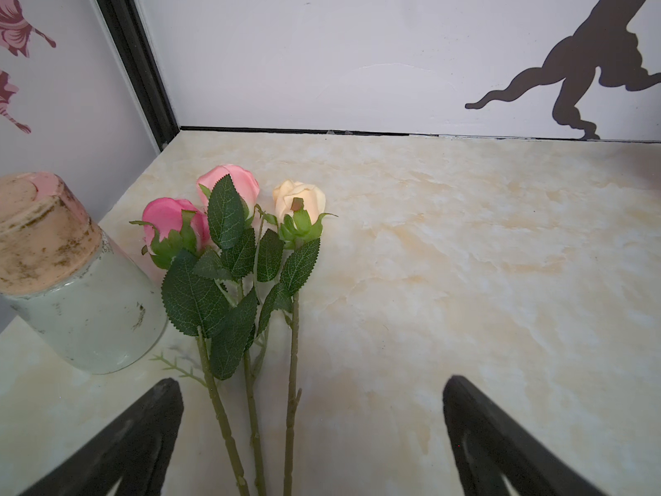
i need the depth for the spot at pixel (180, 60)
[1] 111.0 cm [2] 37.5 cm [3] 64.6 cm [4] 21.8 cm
[2] 37.5 cm
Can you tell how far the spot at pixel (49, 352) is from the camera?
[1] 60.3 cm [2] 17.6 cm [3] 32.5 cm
[2] 17.6 cm
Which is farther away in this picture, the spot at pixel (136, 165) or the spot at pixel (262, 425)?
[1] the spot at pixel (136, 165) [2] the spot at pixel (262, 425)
[1] the spot at pixel (136, 165)
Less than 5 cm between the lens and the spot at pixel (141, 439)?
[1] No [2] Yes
[1] No
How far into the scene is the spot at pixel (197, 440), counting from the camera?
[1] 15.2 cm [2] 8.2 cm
[1] 15.2 cm
